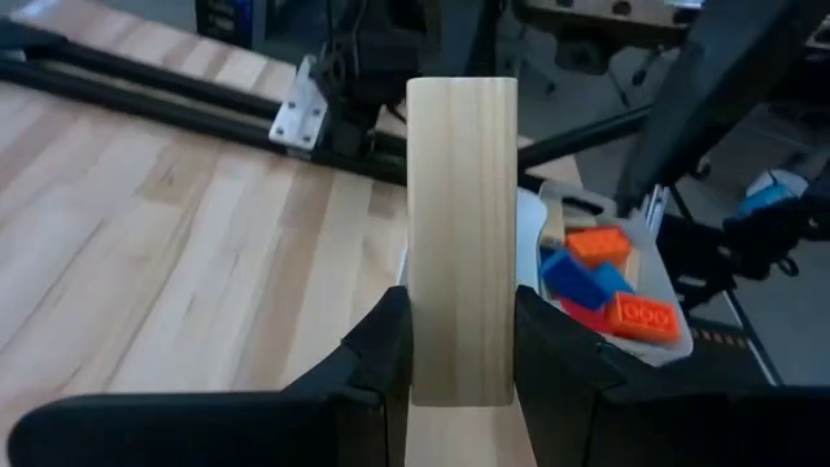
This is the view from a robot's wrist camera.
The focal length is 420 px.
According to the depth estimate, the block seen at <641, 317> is 39.1cm from the camera.
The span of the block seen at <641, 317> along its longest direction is 7.1cm.
